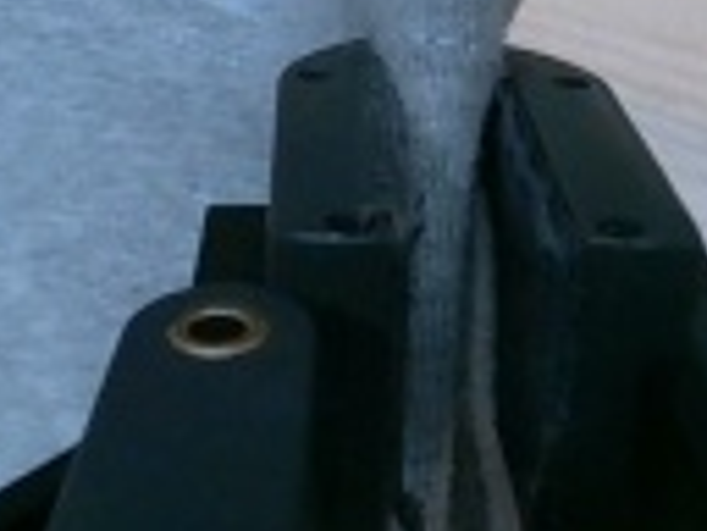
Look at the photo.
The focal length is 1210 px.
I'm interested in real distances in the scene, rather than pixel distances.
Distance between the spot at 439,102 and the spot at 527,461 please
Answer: 0.030 metres
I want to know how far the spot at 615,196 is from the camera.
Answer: 0.082 metres
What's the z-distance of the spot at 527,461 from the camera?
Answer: 0.088 metres
